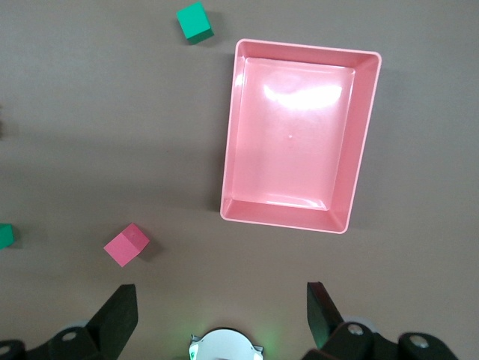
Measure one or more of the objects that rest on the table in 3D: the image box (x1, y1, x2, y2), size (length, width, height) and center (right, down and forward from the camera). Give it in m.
1. green cube: [177, 2, 214, 44], [0.055, 0.051, 0.048], [-0.081, -0.292, 0.545] m
2. pink plastic tray: [221, 40, 381, 233], [0.328, 0.247, 0.081], [0.103, -0.078, 0.566] m
3. pink cube: [104, 223, 150, 267], [0.070, 0.061, 0.055], [-0.252, 0.143, 0.661] m

